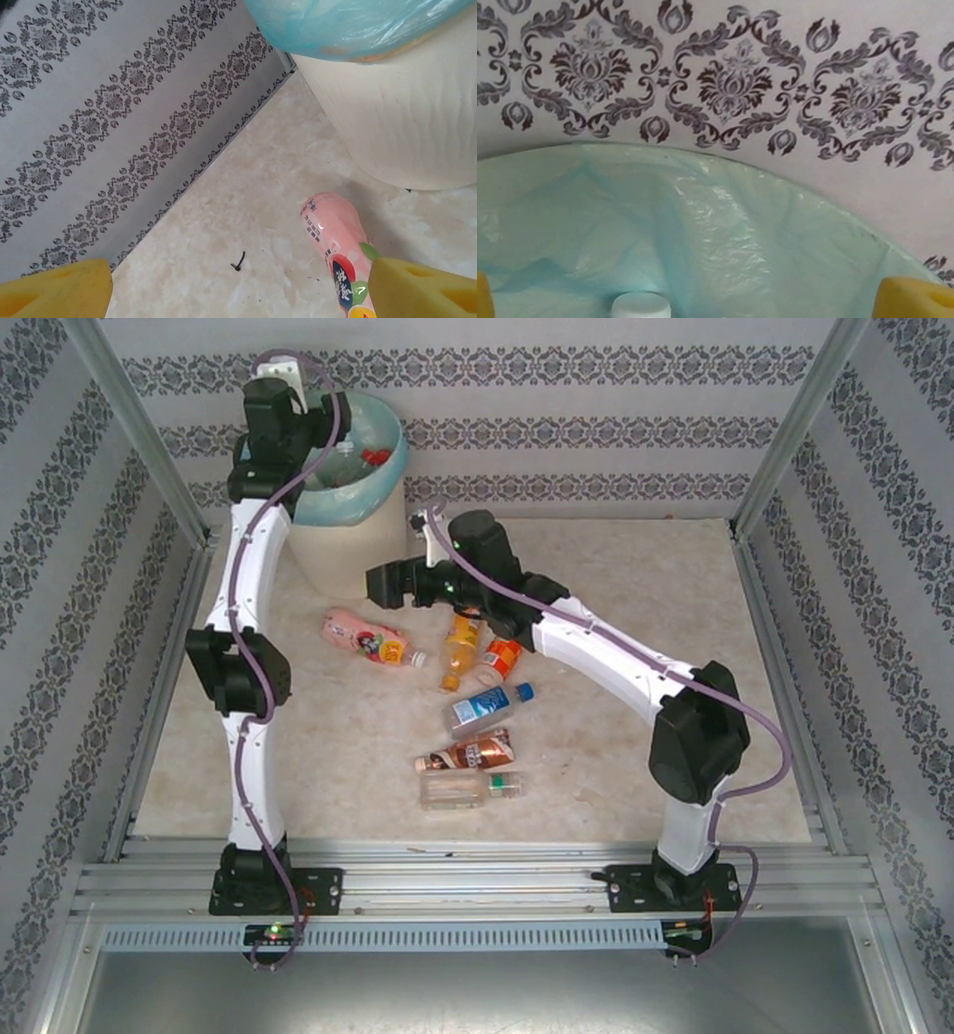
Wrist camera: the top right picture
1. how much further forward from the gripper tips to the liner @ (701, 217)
about 113 millimeters
